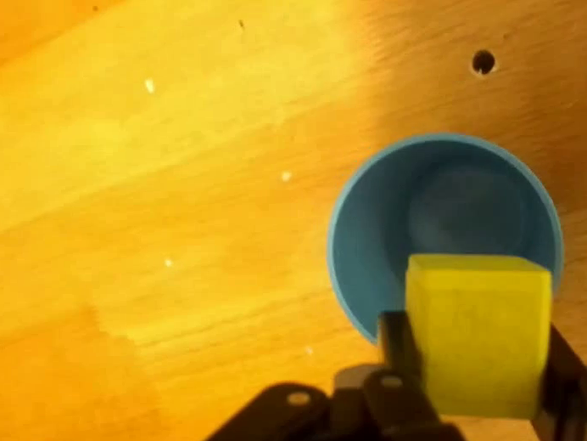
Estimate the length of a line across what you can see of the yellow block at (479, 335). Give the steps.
True span ≈ 3.1 cm
Opposite edges: (413, 333), (548, 338)
Span in pixels = √((548 − 413)² + (338 − 333)²) = 135 px
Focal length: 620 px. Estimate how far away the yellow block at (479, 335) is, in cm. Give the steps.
Depth = focal length × true span ÷ span in pixels = 620 × 3.1 ÷ 135 = 14.2 cm
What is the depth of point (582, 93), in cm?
28.0
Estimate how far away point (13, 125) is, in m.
0.364
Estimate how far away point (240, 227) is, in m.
0.346
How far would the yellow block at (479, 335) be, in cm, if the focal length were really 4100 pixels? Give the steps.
Depth = focal length × true span ÷ span in pixels = 4100 × 3.1 ÷ 135 = 94.1 cm
